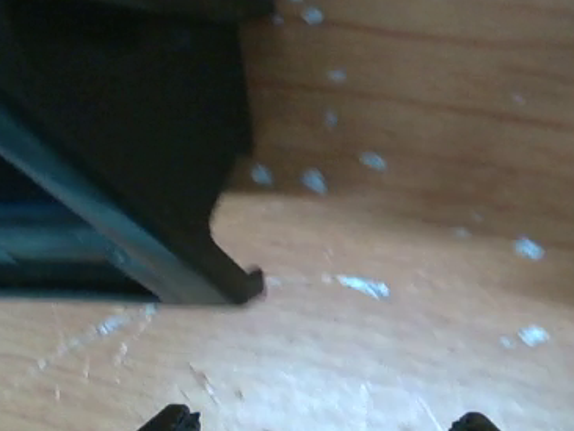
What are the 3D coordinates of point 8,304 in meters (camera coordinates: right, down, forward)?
(-0.077, 0.025, 0.173)

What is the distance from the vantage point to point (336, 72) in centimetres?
12.3

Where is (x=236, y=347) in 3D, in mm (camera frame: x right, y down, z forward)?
(-12, 31, 146)

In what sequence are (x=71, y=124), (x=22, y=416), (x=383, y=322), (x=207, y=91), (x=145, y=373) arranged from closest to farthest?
(x=71, y=124)
(x=207, y=91)
(x=383, y=322)
(x=145, y=373)
(x=22, y=416)

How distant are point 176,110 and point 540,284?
0.245 feet

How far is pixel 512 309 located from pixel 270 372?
0.188ft

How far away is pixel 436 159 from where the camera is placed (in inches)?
4.68

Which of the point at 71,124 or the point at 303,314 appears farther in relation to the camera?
the point at 303,314

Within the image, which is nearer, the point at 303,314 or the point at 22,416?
the point at 303,314

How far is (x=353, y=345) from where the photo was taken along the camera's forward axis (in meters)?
0.134

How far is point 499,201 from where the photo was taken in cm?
11.5

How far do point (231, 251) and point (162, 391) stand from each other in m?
0.045

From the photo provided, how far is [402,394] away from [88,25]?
9.6 cm

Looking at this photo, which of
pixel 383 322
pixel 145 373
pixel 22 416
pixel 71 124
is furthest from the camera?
pixel 22 416

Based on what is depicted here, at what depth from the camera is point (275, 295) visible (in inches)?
5.48

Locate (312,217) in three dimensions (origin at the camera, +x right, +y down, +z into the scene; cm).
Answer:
(0.6, 0.0, 13.1)

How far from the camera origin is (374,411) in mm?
135

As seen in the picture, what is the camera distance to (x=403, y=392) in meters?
0.131

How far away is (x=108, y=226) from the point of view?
8.2cm

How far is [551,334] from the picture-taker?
116 mm

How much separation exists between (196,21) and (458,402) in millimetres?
91

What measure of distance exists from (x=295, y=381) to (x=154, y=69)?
3.18 inches
